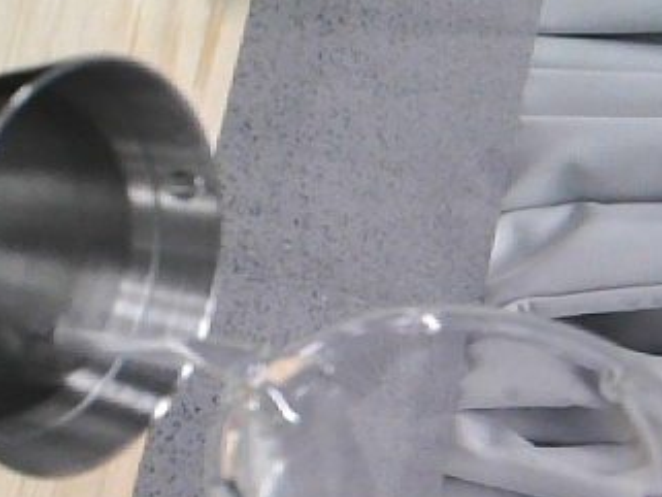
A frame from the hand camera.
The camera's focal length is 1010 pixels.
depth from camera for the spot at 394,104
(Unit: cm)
about 48.6 centimetres
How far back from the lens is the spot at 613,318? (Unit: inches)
about 23.0 inches
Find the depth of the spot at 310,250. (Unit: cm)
about 43.5 centimetres
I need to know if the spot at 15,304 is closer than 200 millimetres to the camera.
yep
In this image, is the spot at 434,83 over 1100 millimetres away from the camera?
nope
